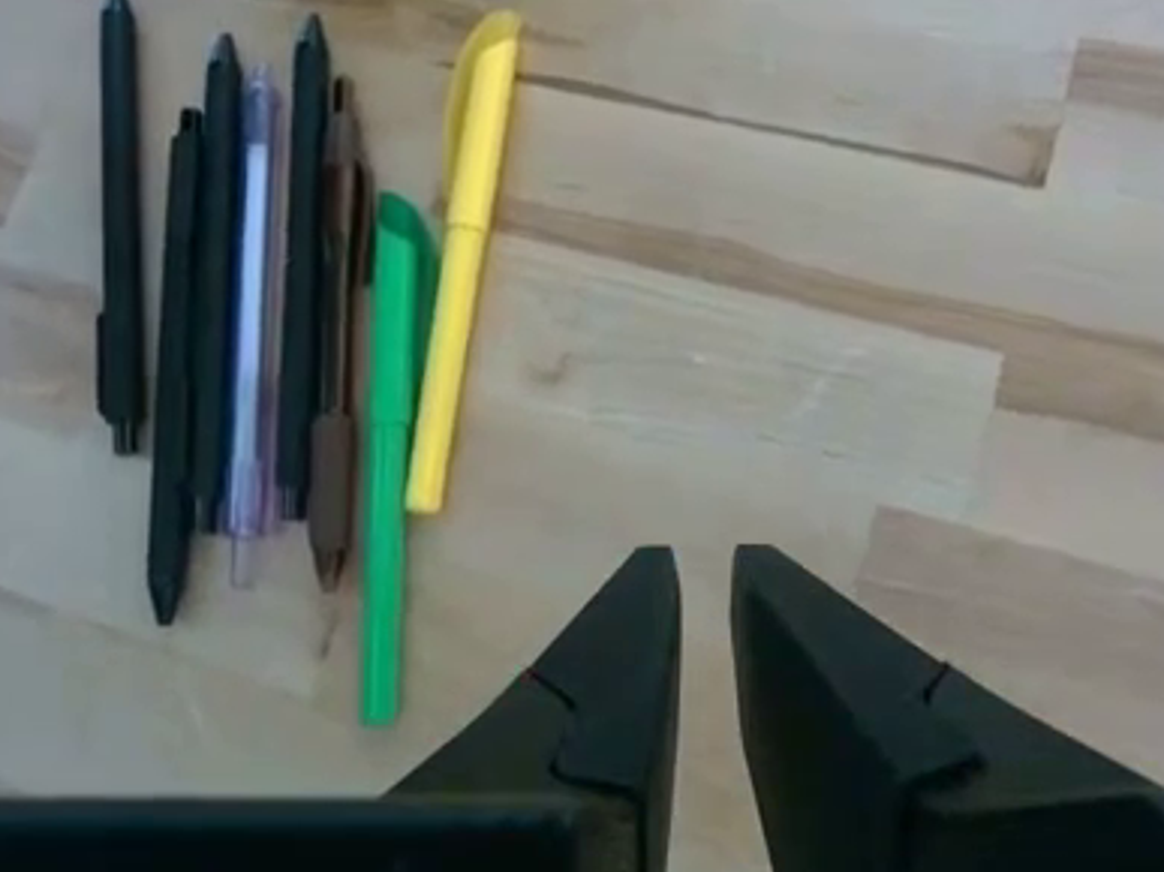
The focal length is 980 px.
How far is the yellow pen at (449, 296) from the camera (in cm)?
27.1
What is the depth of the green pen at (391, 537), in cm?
25.2
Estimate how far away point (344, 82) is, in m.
0.276
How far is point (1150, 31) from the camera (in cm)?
24.8
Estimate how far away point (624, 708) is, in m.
0.069
